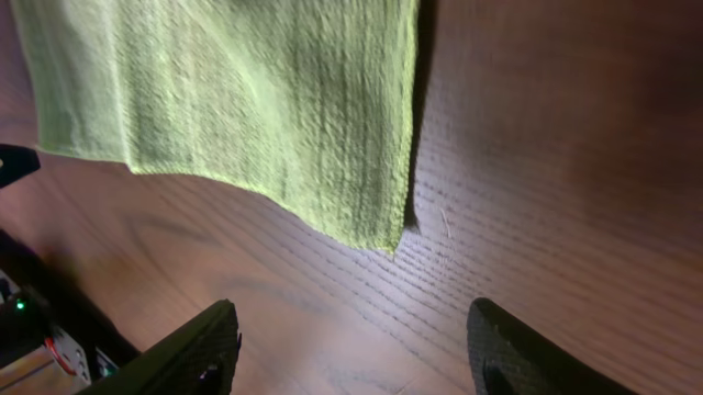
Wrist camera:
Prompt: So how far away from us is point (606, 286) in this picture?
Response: About 119mm.

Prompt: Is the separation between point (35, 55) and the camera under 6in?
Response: No.

